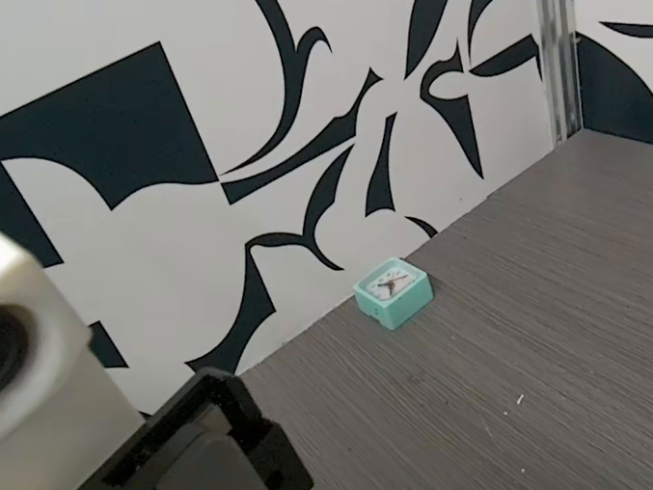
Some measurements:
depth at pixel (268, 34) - 66 centimetres.
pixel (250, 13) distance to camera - 65 centimetres.
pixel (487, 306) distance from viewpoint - 63 centimetres.
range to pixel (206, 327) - 72 centimetres.
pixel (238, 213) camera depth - 70 centimetres.
